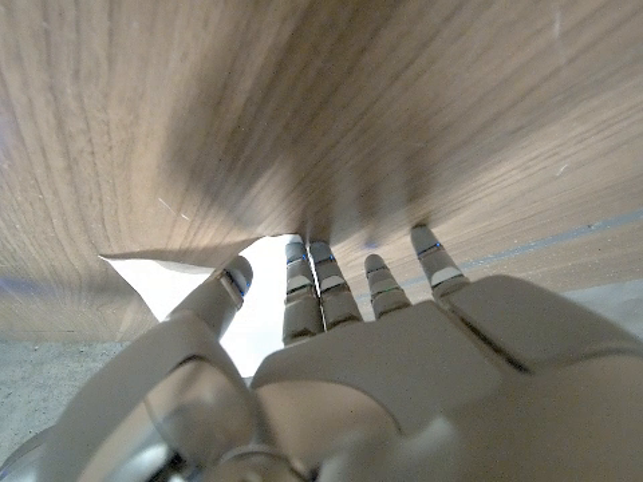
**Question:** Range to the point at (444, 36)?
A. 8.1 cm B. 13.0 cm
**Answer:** A. 8.1 cm

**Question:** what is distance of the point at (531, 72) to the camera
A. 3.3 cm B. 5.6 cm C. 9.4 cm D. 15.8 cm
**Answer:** C. 9.4 cm

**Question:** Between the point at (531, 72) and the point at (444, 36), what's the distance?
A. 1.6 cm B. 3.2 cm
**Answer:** B. 3.2 cm

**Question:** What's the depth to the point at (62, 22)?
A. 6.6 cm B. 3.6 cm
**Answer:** A. 6.6 cm

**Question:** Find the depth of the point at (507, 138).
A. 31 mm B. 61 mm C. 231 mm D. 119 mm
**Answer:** D. 119 mm

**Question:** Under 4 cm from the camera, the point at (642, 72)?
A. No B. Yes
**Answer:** A. No

